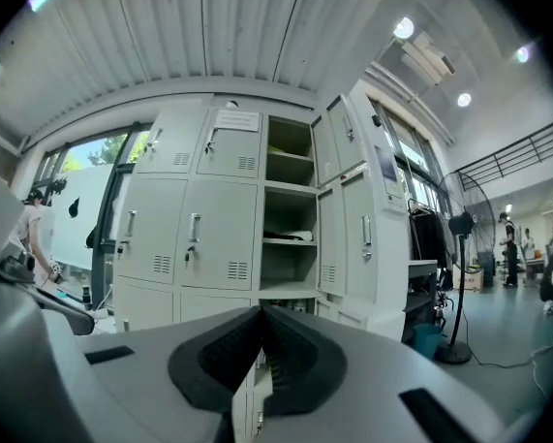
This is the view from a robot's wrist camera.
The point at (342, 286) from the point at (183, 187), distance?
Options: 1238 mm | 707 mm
707 mm
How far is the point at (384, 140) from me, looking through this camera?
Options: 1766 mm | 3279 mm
1766 mm
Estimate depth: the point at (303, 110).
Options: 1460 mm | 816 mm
1460 mm
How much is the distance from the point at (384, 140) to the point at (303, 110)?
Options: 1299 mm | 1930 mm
1299 mm
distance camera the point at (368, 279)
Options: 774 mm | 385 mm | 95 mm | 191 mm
385 mm
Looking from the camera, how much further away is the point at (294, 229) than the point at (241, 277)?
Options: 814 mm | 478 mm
478 mm
